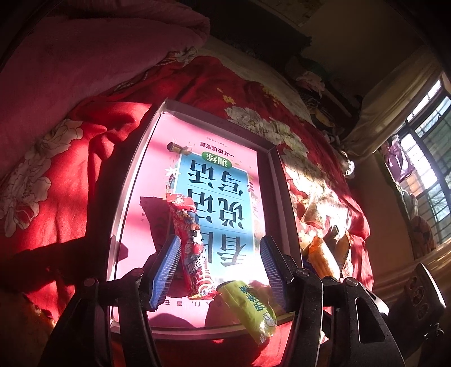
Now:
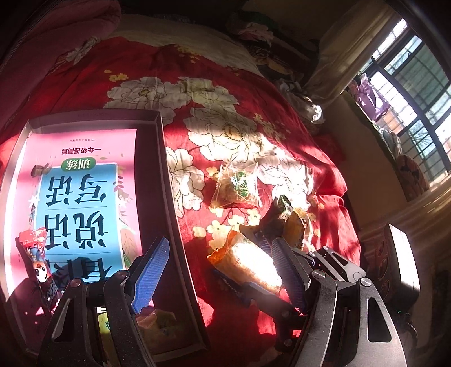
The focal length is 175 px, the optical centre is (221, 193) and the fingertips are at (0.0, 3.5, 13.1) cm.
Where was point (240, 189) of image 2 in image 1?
[317, 214]
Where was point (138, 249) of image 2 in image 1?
[263, 236]
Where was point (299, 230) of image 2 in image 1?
[346, 248]
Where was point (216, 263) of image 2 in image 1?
[309, 253]
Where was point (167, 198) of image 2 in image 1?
[284, 209]
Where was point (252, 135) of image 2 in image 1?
[318, 179]
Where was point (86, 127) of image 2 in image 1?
[219, 133]
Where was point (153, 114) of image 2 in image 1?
[270, 145]
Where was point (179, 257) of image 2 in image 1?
[292, 248]
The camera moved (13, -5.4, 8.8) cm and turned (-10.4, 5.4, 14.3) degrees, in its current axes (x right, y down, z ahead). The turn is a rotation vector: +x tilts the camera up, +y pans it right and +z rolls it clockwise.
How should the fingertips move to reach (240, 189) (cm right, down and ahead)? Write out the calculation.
Same point in image 1: (317, 214)
Lens distortion: too large to triangulate
Depth by eye ≈ 21.6 cm
Right of the camera = (x - centre x) · depth / focal length = (240 - 221) · 21.6 / 175 = 2.3 cm
Down from the camera = (y - centre y) · depth / focal length = (189 - 193) · 21.6 / 175 = -0.5 cm
Offset = (right, down, depth) - fingertips = (2.3, -0.5, 21.6) - (0.0, 3.5, 13.1) = (2.3, -4.0, 8.5) cm
Between the fingers? no
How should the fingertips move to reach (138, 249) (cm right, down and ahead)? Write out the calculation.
Same point in image 1: (263, 236)
Lens distortion: too large to triangulate
Depth by eye ≈ 15.9 cm
Right of the camera ≈ -8.7 cm
Down from the camera ≈ 5.8 cm
Offset = (right, down, depth) - fingertips = (-8.7, 5.8, 15.9) - (0.0, 3.5, 13.1) = (-8.7, 2.3, 2.8) cm
Between the fingers? no
